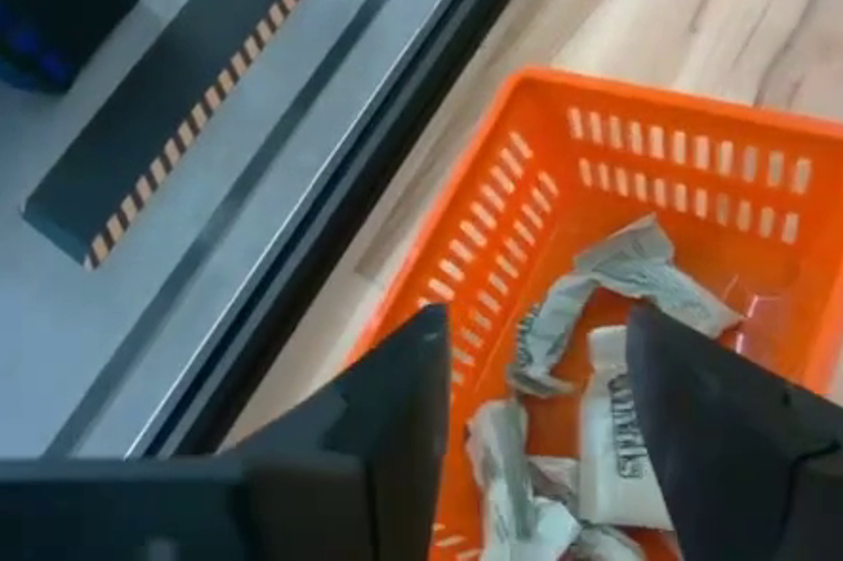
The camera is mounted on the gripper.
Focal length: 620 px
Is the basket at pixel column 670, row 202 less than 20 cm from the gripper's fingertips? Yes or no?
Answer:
Yes.
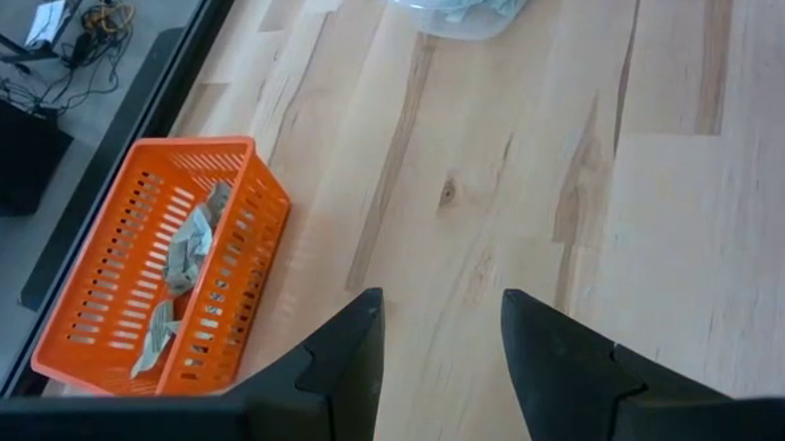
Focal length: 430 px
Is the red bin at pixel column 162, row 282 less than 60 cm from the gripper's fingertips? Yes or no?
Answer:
Yes.
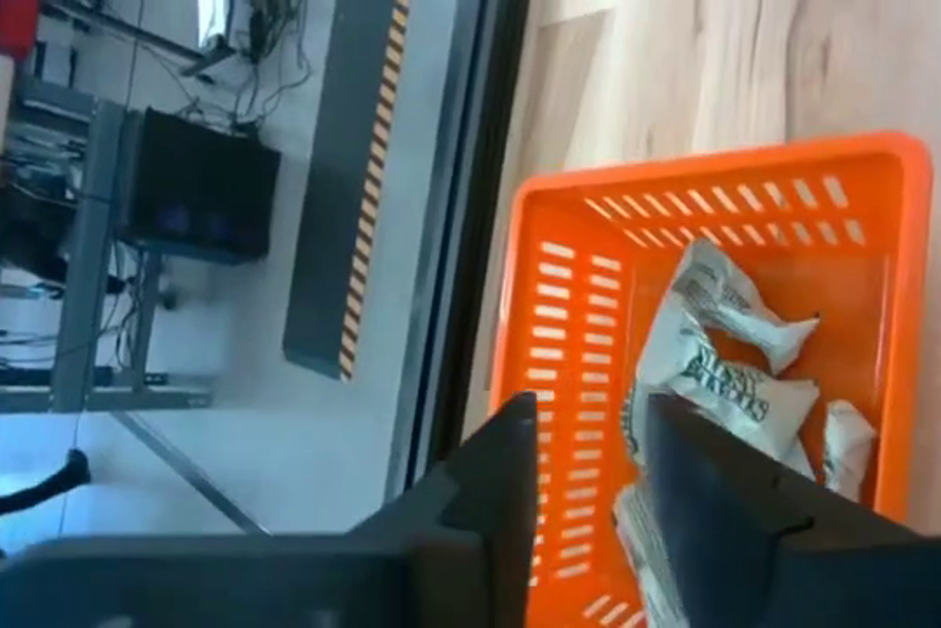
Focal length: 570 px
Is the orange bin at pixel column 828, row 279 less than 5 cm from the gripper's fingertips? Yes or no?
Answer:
No.
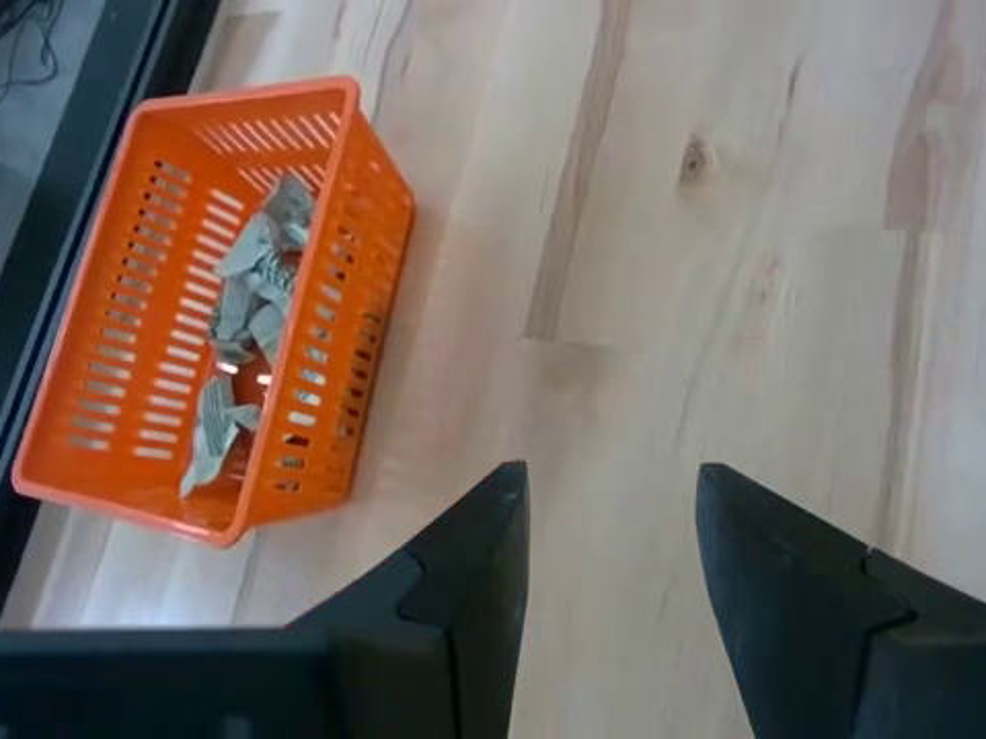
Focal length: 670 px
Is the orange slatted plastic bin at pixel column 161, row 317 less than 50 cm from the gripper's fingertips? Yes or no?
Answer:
Yes.
